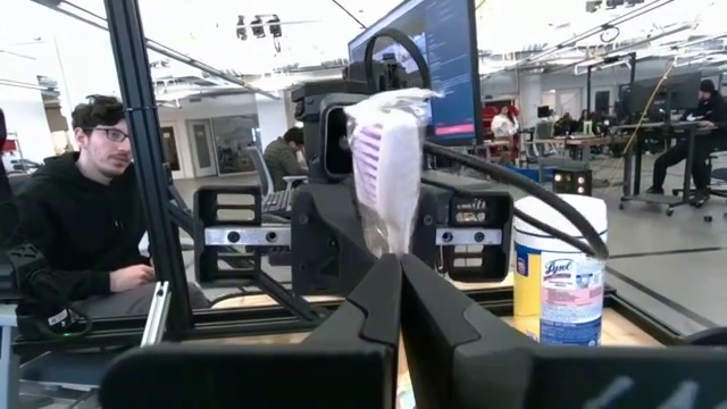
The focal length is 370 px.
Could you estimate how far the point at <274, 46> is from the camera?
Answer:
5.014 metres
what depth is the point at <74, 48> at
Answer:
4.176 metres
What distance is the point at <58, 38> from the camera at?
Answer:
4.118 metres
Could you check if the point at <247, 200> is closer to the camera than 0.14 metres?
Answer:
No
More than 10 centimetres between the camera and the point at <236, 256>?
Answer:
Yes
